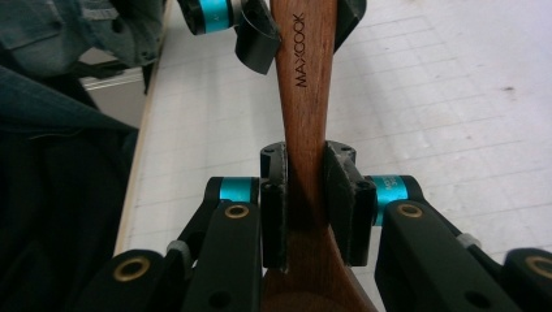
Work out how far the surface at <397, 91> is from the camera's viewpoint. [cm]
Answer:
20cm.
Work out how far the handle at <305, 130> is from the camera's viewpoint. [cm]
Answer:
9cm.
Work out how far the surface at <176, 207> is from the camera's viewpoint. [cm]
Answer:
18cm.
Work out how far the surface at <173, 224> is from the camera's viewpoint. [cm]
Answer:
17cm.
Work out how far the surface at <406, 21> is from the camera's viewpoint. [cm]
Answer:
24cm.
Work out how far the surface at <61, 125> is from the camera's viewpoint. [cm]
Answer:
30cm.
